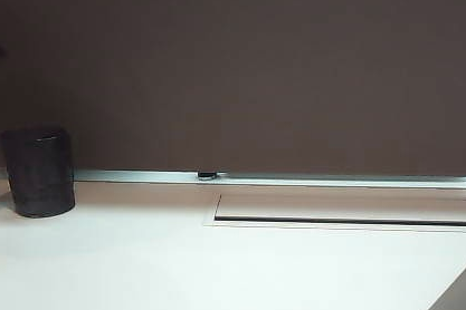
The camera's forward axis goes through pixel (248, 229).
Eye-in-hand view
Operator: The camera defines the axes x right, y down, z forward. What's the position of the dark cup relative to it in inches?
Robot: -10.1, -2.8, 24.5
